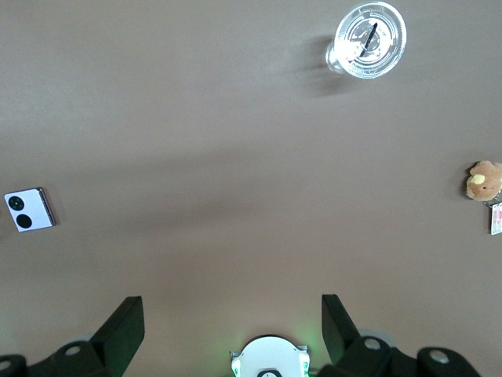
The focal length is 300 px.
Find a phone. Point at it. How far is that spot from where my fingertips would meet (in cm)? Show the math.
Where the fingertips would meet: pixel (232, 300), depth ~ 16.4 cm
Phone: pixel (29, 210), depth ~ 61.2 cm
Ahead = object depth - fingertip depth = 61.2 - 16.4 = 44.8 cm
Right of the fingertips ~ -44.4 cm
Down from the fingertips ~ -1.8 cm
Distance = sqrt(ahead**2 + right**2 + down**2) = sqrt(44.8**2 + (-44.4)**2 + (-1.8)**2) = 63.1 cm
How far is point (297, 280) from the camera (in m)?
0.669
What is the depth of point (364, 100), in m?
0.559
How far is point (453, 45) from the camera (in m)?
0.529
